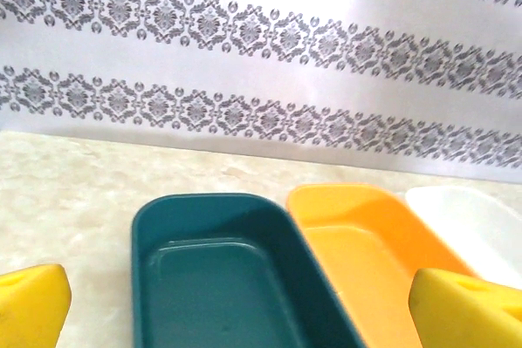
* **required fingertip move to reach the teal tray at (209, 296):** Left: 29 mm, then down: 198 mm, then forward: 174 mm
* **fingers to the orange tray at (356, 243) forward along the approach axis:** 280 mm
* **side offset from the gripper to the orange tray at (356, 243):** Right: 151 mm
